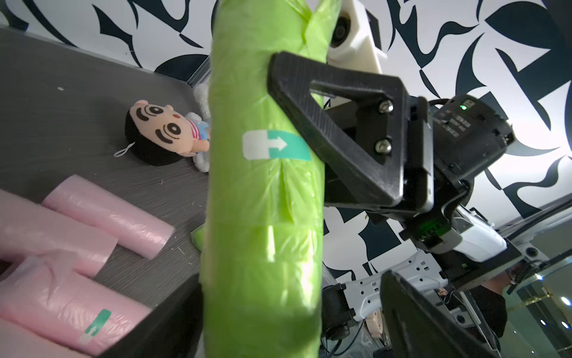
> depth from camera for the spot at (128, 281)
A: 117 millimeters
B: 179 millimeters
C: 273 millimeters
C: 273 millimeters
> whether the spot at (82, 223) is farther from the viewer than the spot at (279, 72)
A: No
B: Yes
B: Yes
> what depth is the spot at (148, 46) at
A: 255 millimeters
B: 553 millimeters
B: 553 millimeters
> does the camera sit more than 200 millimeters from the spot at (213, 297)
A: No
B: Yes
A: No
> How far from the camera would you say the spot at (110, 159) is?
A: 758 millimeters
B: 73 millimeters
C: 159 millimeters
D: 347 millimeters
D: 347 millimeters
